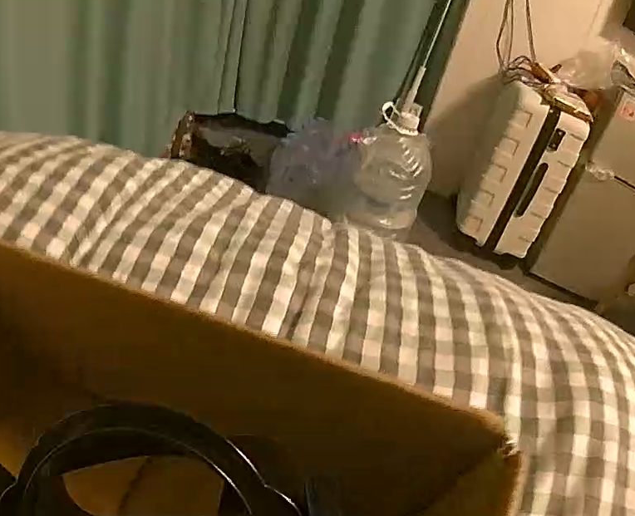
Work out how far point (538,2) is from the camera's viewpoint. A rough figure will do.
About 1.6 m

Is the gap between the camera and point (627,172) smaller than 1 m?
No

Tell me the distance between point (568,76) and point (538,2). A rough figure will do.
About 0.3 m

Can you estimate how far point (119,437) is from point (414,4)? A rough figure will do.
About 2.0 m

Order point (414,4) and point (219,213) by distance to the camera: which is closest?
Point (219,213)

